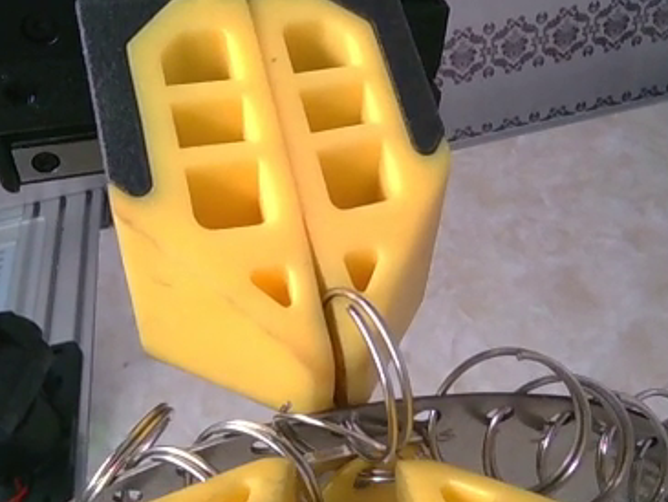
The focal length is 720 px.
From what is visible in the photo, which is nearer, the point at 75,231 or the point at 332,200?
the point at 332,200

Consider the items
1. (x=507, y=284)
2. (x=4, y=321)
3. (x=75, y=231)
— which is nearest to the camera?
(x=4, y=321)

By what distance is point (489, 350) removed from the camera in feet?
1.902

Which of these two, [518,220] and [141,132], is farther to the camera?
[518,220]

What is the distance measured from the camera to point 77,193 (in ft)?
2.688

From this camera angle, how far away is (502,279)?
661mm

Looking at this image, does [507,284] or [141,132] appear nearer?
[141,132]

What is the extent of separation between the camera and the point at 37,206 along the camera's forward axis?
81.3 centimetres

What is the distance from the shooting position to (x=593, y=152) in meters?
0.757

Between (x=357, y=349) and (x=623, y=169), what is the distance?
71.2 cm

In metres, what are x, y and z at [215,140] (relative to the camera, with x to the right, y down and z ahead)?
(-0.018, -0.017, 0.109)

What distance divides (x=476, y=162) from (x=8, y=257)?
0.508 metres

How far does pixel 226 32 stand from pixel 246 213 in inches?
1.12

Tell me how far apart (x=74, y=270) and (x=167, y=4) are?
26.48 inches

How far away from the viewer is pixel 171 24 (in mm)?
109

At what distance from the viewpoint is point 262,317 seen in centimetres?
9.5

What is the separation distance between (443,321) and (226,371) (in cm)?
54.4

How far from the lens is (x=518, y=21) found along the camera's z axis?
30.34 inches

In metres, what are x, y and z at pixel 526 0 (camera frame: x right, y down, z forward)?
(0.206, -0.268, 0.756)

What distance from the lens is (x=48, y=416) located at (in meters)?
0.565

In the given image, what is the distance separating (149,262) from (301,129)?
0.095 ft

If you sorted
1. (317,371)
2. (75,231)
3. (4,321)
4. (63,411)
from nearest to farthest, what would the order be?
(317,371)
(4,321)
(63,411)
(75,231)

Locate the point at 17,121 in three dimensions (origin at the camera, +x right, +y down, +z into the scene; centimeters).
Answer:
(-6.4, -2.6, 14.5)
